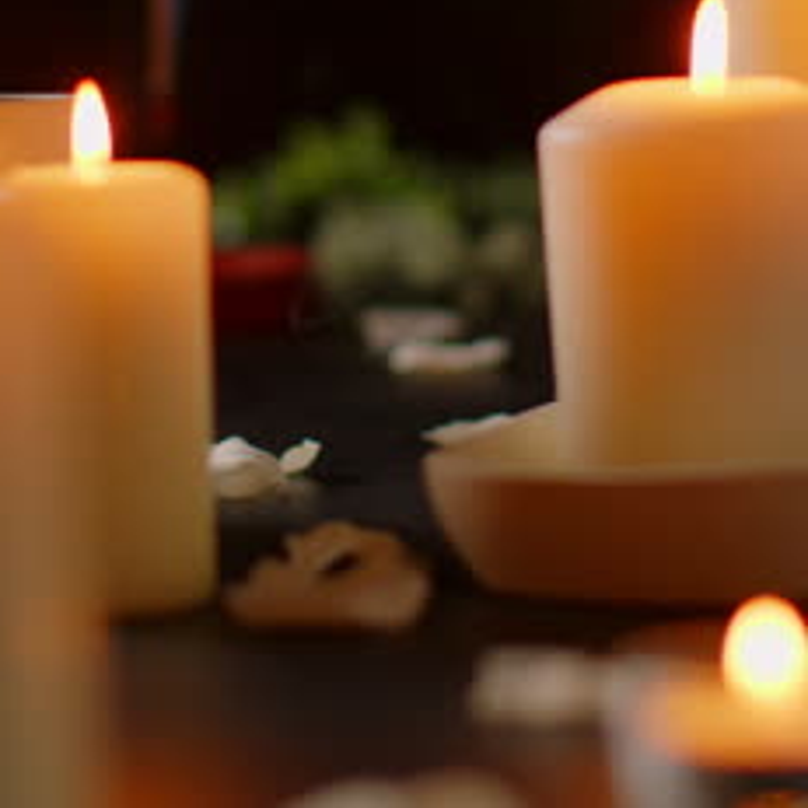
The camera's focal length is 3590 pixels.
> Depth reading at the white petal seen at (449,355)?
approx. 111.5 cm
> Which is farther out, the scattered petal seen at (334,582) or point (397,288)?
point (397,288)
> Camera distance of the candle flame seen at (708,43)?
approx. 81.6 cm
> I wonder if point (57,526) is further away from the camera than point (575,316).
no
> How far from the camera would you say point (106,260) is?
approx. 78.0 cm
> Estimate how far point (575,316) lies from the candle flame seen at (708,43) in the physical scene.
approx. 7.3 cm
> Using depth, how far is point (397,288) from the scattered petal seen at (334,582)?
approx. 68.6 cm
